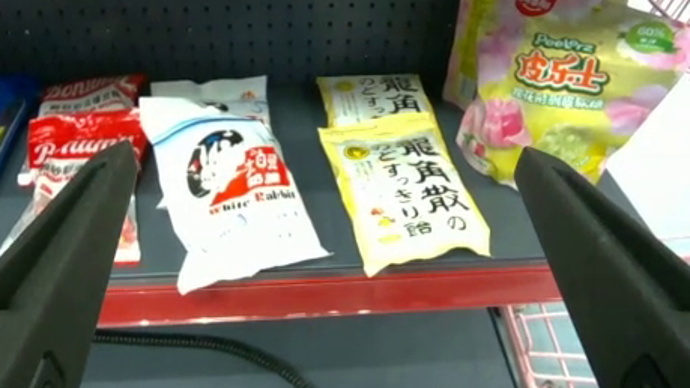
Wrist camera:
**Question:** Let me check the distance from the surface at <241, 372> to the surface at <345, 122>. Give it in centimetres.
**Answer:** Approx. 36.0 centimetres.

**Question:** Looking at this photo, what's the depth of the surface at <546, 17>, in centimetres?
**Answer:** Approx. 40.9 centimetres.

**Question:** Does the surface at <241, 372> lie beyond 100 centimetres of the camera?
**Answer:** No.

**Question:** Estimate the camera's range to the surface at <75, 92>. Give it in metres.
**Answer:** Approx. 0.481 metres.

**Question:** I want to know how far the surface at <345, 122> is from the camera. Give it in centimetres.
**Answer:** Approx. 48.6 centimetres.

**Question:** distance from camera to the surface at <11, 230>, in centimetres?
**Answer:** Approx. 36.1 centimetres.

